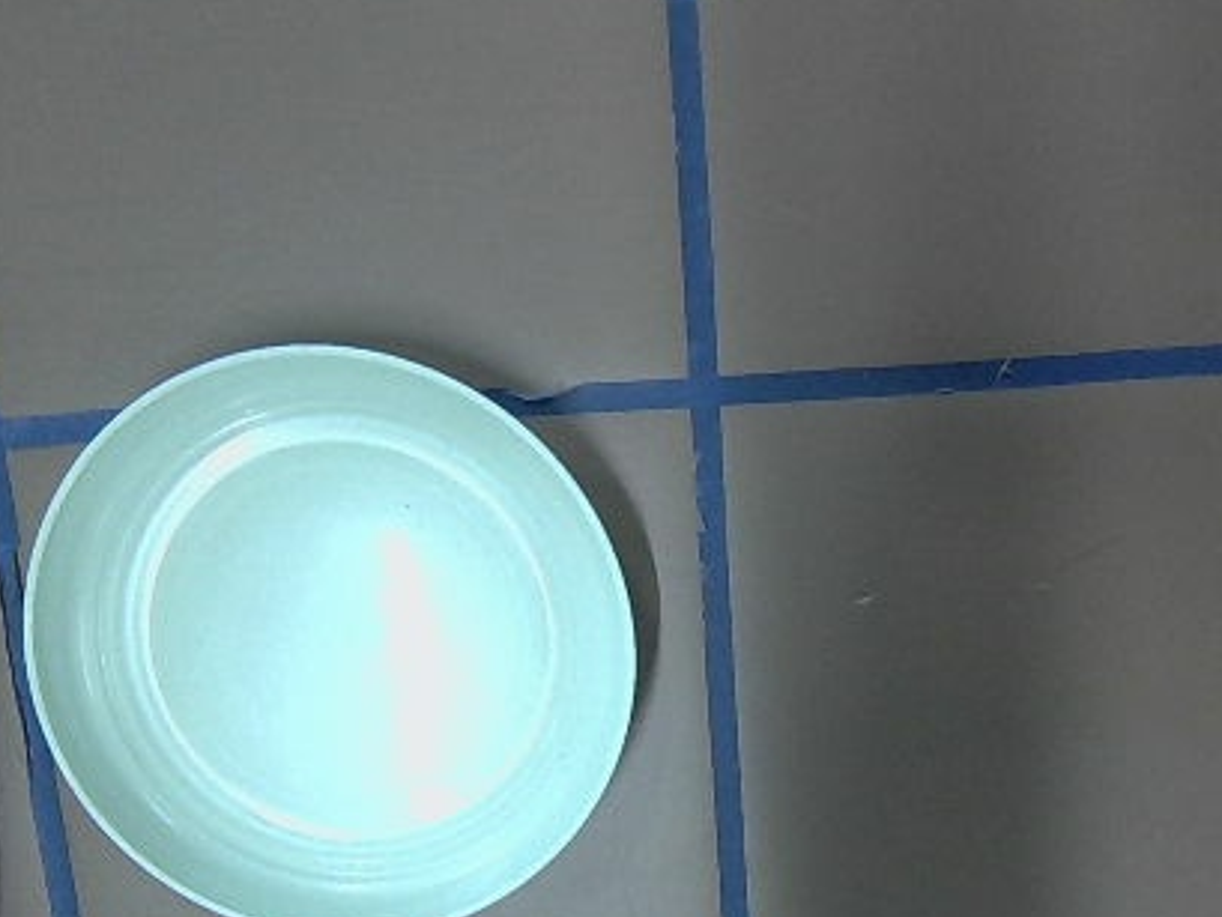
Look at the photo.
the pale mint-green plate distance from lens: 476 millimetres
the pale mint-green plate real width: 199 millimetres
